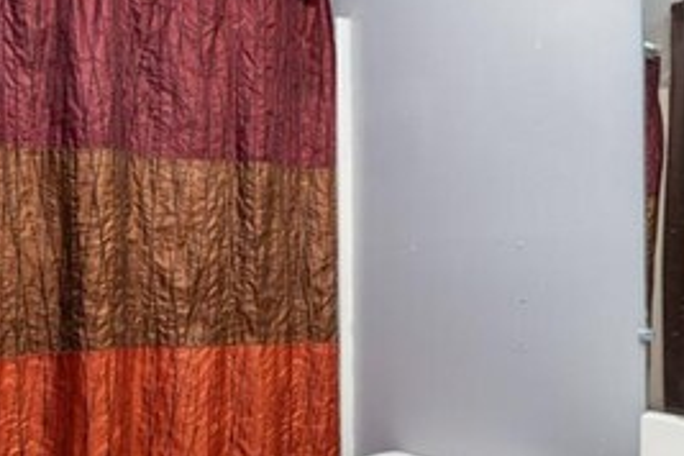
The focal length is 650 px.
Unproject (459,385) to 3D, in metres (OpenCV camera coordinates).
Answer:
(0.24, 0.33, 1.35)

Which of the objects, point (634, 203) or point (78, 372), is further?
point (78, 372)

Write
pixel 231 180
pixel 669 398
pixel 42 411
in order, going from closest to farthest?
pixel 669 398
pixel 42 411
pixel 231 180

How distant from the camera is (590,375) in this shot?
111cm

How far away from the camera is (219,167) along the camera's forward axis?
152cm

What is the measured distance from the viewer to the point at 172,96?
147cm

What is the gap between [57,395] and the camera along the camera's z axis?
1326mm

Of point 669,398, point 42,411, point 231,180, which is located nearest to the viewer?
point 669,398

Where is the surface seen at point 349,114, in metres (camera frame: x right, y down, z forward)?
(0.01, -0.29, 1.70)

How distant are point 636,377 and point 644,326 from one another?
8cm

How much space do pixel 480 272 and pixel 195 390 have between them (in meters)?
0.68

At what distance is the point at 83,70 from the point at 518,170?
91 centimetres

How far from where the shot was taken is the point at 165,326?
4.70ft

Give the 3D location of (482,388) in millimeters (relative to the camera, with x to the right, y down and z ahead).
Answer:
(272, 317, 1300)

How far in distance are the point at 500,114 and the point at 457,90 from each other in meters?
0.14

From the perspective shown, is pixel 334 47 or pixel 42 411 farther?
pixel 334 47

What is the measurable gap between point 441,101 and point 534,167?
0.29m

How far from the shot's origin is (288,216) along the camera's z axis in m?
1.60

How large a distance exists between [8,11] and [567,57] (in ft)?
3.54

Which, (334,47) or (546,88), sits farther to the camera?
(334,47)

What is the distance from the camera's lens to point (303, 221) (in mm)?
1626

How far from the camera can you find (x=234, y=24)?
5.12ft

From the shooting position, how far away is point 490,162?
4.26 ft
